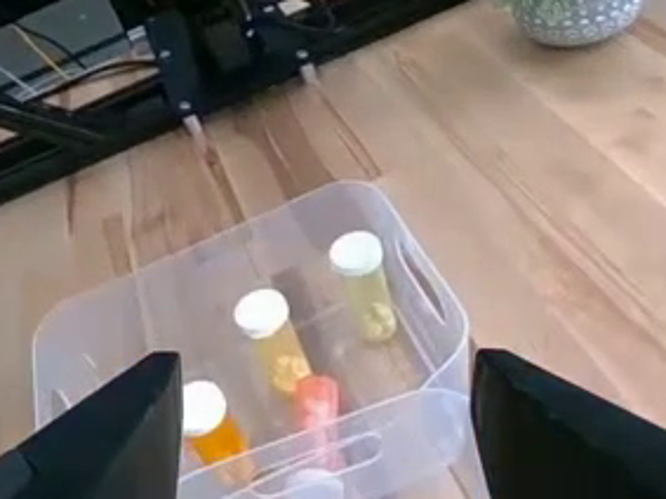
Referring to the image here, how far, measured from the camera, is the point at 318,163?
0.555 metres

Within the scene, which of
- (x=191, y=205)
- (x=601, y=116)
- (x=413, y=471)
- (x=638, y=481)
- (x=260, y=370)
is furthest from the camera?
(x=191, y=205)

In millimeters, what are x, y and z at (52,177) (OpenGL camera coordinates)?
(-239, 61, -632)

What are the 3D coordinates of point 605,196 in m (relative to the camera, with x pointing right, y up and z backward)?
(0.158, 0.031, -0.459)

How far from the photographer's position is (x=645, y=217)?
0.439m

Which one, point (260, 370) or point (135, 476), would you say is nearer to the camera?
point (135, 476)

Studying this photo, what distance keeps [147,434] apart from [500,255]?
0.383 m

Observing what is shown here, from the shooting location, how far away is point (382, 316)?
0.411 metres

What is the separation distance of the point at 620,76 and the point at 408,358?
0.864ft

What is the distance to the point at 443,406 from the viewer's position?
0.318 meters

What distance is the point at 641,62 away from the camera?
53.7 cm

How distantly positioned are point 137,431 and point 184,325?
0.361 metres

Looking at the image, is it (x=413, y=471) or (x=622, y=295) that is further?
(x=622, y=295)

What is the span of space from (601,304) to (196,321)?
0.218m

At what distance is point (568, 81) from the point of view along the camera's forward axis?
21.42 inches

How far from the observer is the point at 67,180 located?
628 mm

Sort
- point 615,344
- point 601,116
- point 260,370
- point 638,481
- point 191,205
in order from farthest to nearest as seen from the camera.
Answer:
1. point 191,205
2. point 601,116
3. point 260,370
4. point 615,344
5. point 638,481

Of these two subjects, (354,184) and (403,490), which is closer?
(403,490)

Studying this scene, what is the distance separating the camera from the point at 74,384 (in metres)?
0.393

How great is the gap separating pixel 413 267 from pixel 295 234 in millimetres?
67

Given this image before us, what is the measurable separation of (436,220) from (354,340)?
0.101 metres

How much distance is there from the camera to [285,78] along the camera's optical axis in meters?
0.638

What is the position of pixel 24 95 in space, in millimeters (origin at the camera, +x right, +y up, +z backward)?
(-308, 154, -736)
